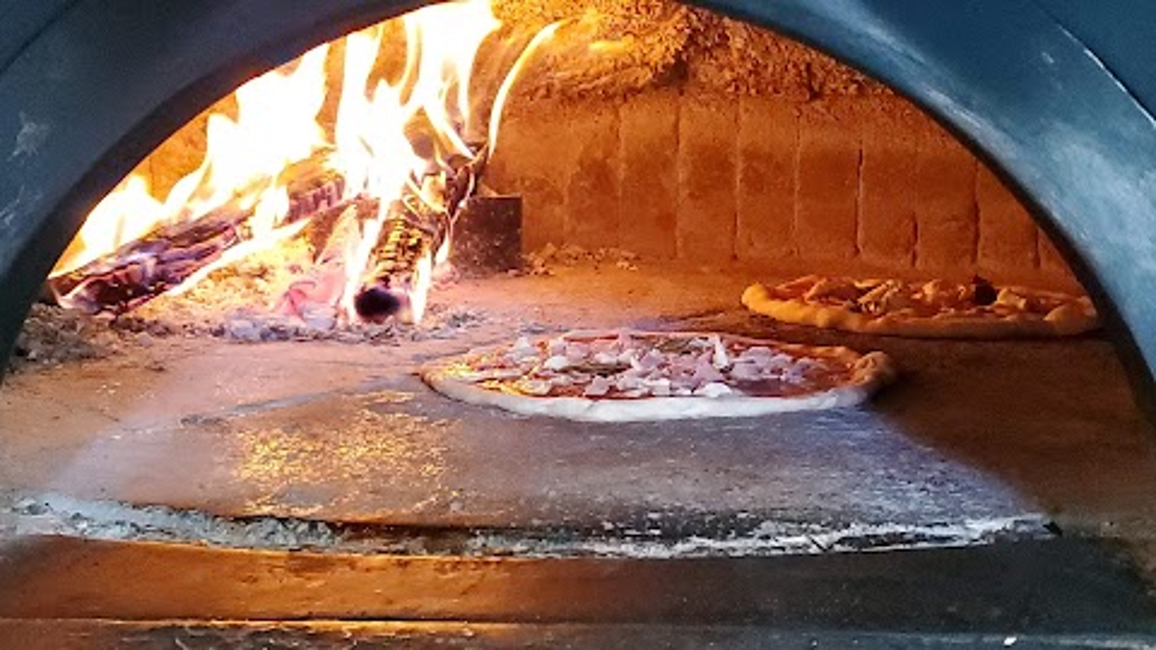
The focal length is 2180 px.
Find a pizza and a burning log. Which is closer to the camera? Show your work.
Pizza: pixel (658, 374), depth ≈ 147.4 cm
Burning log: pixel (186, 249), depth ≈ 171.7 cm
Comparison: 147.4 < 171.7
Answer: pizza
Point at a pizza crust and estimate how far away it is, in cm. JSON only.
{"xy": [665, 408], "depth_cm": 140.7}
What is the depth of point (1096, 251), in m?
1.152
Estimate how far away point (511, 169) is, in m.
2.092
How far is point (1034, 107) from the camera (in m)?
1.147
